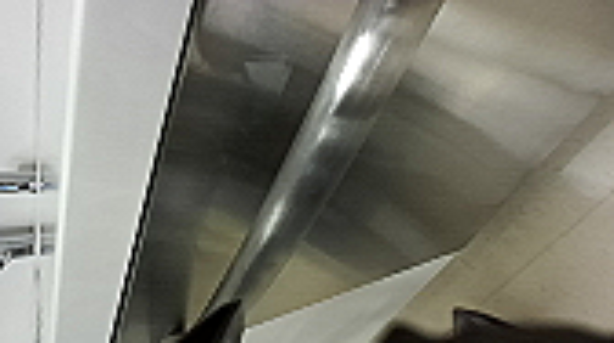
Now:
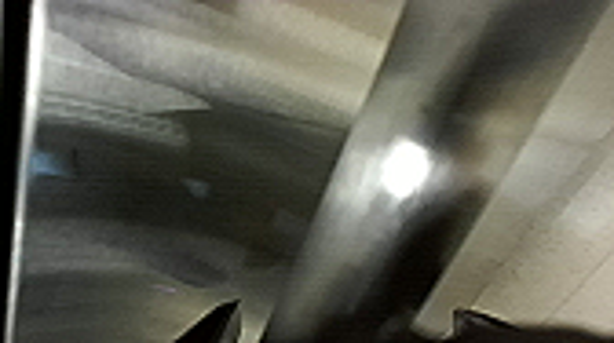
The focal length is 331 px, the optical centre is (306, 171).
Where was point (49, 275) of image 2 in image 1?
[181, 126]
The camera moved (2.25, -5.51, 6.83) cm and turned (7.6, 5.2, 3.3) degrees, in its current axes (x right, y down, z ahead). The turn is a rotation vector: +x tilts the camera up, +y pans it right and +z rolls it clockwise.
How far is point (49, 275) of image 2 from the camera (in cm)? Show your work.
In image 1: (181, 126)
Lens distortion: small
With the camera's turn undone = (181, 126) rotated by (-7.6, -5.2, -3.3) degrees = (145, 178)
Parallax in y = 178 - 275 = -97 px
Pixels from centre = 178 - 171 = 7 px
Depth = (focal length × move down - pixels from centre × move ahead) / parallax = (331 × (-5.51) - 7 × 6.83) / (-97) = (-1823.81 - 47.81) / (-97) = -1871.62 / (-97) = 19.3 cm
